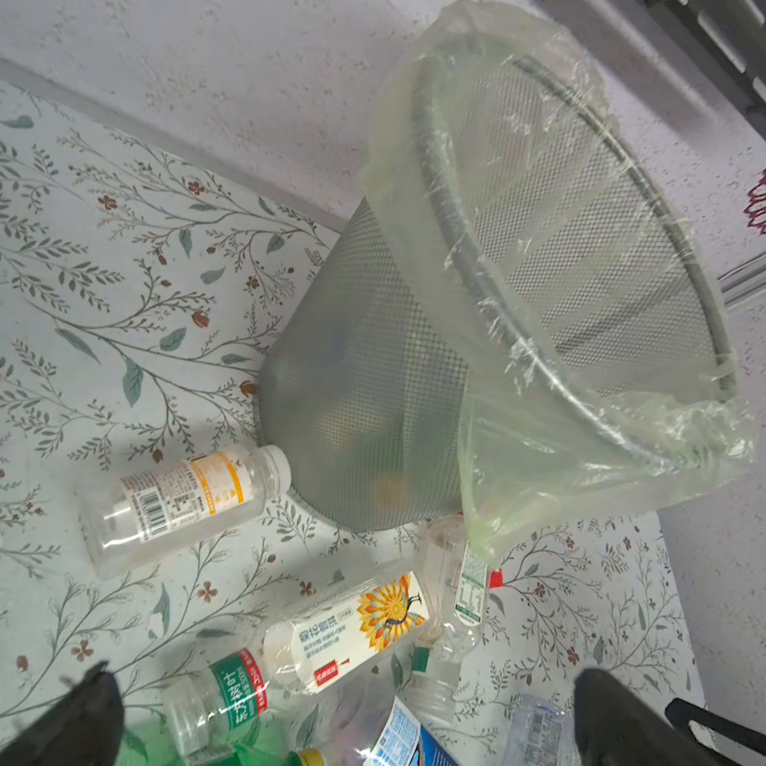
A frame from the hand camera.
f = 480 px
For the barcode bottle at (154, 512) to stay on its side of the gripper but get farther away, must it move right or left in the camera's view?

Left.

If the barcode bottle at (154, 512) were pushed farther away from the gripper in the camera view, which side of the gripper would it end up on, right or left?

Left.

